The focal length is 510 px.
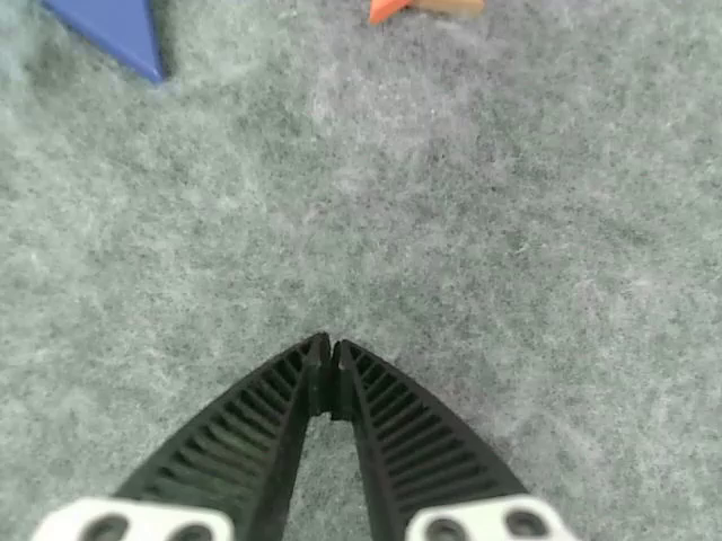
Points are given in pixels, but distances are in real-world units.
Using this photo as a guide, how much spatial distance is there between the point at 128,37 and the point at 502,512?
133 mm

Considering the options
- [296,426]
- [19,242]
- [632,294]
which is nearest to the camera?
[296,426]

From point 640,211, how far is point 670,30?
0.06 metres

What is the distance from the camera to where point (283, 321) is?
5.20 inches

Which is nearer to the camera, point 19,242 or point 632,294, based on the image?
point 19,242

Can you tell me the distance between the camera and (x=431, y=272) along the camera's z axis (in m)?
0.14

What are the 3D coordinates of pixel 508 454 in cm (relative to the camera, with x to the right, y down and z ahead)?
(4.1, 5.1, 13.8)

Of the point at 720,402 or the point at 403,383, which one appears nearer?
the point at 403,383

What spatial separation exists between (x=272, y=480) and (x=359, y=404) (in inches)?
0.93

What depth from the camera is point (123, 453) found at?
12.5cm

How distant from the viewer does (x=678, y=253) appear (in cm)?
14.9

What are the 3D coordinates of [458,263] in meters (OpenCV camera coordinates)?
(0.028, -0.001, 0.140)

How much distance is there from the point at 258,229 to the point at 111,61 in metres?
0.06

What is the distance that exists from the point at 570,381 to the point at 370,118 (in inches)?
3.57

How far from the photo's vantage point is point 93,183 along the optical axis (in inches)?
5.10

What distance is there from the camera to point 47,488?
12.3 centimetres

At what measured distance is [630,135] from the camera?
15.0 centimetres

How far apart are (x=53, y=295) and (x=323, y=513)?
0.282ft

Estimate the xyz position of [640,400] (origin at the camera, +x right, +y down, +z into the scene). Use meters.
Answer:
(0.080, 0.038, 0.144)

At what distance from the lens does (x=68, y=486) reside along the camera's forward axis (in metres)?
0.12

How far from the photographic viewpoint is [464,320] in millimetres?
139

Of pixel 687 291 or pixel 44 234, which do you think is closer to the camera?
pixel 44 234

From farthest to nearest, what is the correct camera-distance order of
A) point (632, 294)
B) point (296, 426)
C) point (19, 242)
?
point (632, 294) > point (19, 242) > point (296, 426)
